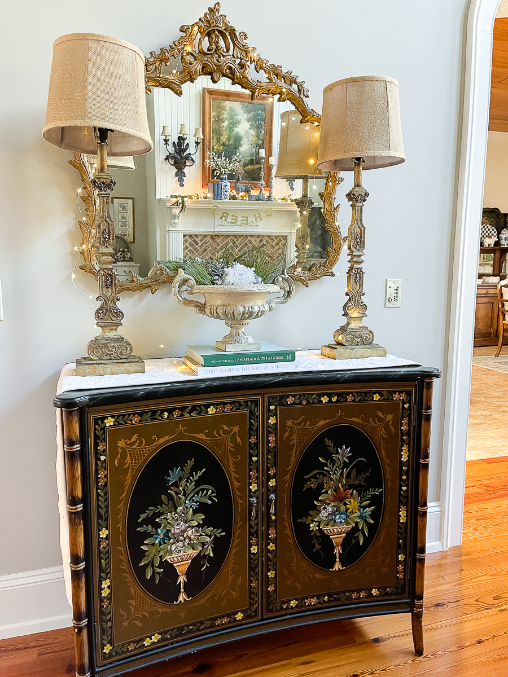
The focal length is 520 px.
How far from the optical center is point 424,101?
2100 mm

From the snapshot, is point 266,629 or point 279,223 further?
point 279,223

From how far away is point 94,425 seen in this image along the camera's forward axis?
1.33 meters

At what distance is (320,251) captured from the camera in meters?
2.00

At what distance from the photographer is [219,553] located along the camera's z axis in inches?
60.2

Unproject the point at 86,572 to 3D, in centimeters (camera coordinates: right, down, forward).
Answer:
(-44, 61, 137)

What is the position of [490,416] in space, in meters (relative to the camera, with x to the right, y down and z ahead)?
(1.93, 0.63, 4.27)

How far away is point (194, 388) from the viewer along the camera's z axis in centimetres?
141

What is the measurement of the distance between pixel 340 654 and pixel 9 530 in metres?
1.18

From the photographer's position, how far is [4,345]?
1.71m

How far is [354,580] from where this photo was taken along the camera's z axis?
1674mm

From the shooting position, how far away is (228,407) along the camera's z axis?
147 cm

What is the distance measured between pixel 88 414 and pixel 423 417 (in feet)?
3.30

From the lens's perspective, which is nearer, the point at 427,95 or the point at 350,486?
the point at 350,486

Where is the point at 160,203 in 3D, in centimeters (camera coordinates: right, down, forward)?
(-32, -46, 176)

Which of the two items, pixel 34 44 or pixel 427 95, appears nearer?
pixel 34 44

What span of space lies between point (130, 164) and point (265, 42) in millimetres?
660

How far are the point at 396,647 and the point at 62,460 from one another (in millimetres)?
1246

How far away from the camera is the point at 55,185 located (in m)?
1.69

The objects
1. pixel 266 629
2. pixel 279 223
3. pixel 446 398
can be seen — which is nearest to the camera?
pixel 266 629

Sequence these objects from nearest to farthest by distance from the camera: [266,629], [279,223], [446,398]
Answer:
[266,629]
[279,223]
[446,398]

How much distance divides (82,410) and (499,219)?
27.4 ft

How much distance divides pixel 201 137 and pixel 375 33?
2.71 ft
